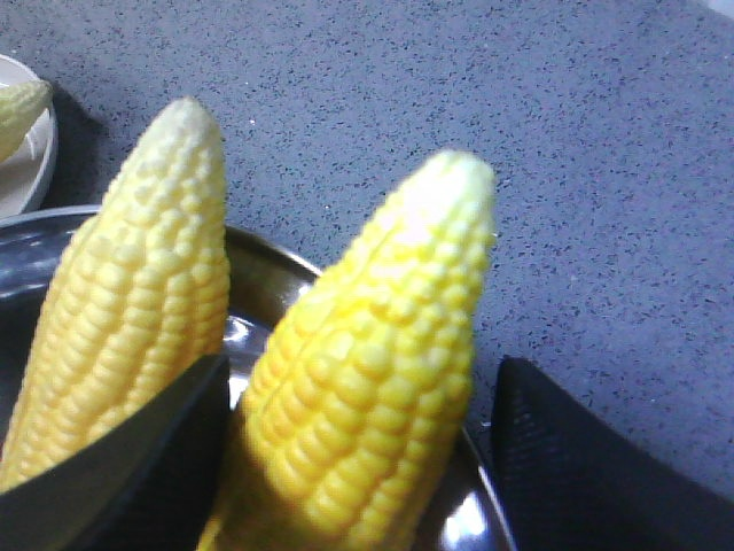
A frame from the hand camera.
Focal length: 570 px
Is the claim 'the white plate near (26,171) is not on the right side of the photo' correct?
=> yes
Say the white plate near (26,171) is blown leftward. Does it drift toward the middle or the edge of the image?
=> the edge
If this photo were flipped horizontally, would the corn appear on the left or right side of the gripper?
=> right
